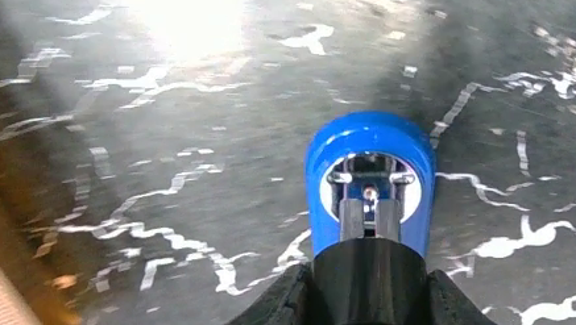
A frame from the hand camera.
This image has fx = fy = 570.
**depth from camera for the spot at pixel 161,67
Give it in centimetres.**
About 22.1 cm.

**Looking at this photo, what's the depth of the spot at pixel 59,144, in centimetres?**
About 24.8 cm.

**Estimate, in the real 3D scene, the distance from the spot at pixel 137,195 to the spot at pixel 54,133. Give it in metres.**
About 0.040 m.

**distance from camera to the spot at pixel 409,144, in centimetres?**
About 14.8 cm.

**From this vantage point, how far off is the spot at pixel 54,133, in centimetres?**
About 24.6 cm.

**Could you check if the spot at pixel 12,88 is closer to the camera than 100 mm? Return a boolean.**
False

